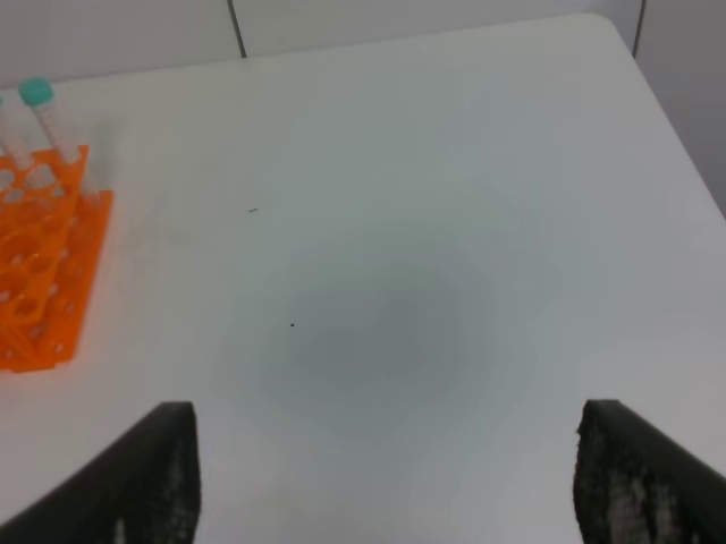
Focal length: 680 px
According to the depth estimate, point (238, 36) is 66 cm from the camera.
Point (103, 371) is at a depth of 45 cm.
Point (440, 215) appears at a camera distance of 51 cm.
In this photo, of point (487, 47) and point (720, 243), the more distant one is point (487, 47).
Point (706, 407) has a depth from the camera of 39 cm.
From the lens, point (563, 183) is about 52 cm away.
